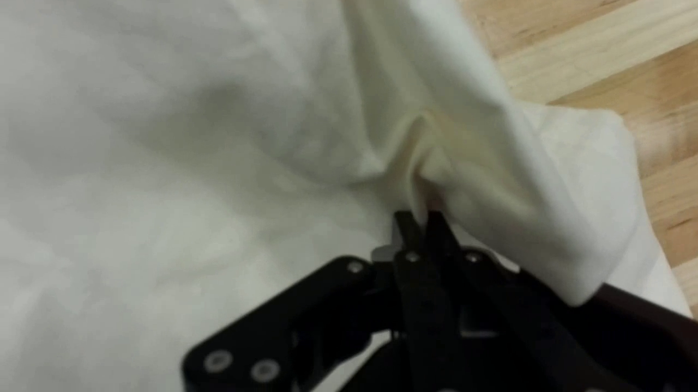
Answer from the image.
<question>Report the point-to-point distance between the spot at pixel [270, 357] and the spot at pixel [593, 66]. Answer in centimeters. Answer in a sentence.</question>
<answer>They're about 18.1 centimeters apart.</answer>
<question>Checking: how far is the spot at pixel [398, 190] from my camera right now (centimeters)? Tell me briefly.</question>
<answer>Roughly 17.3 centimeters.</answer>
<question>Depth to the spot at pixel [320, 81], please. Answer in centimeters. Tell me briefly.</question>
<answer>16.7 centimeters from the camera.</answer>
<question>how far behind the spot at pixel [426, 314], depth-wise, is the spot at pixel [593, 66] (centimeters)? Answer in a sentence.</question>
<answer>Depth difference is 8.6 centimeters.</answer>
